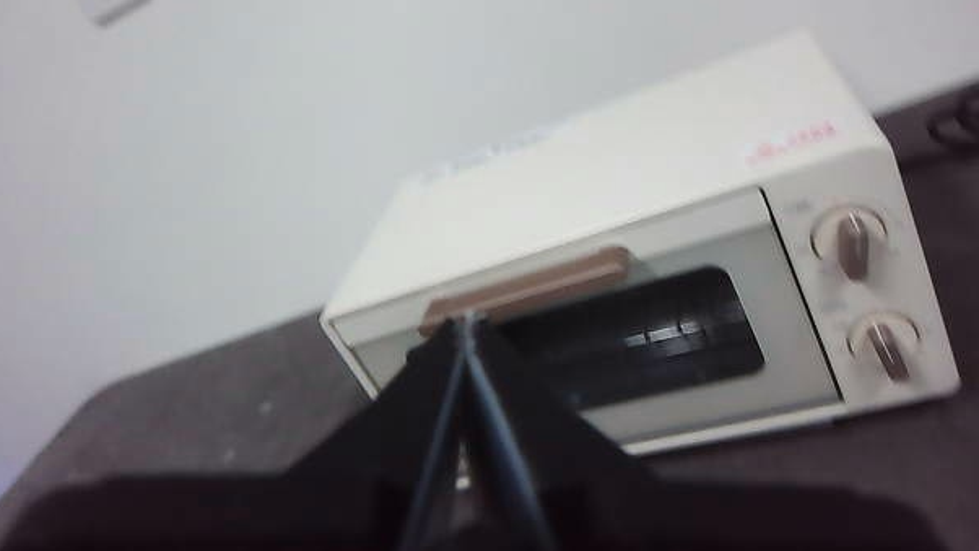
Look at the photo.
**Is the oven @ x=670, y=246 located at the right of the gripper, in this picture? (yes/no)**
yes

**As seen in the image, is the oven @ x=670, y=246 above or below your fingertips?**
above

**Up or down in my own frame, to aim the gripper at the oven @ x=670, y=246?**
down

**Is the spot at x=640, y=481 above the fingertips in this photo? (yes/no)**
no

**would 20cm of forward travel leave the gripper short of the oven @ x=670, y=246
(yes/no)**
yes

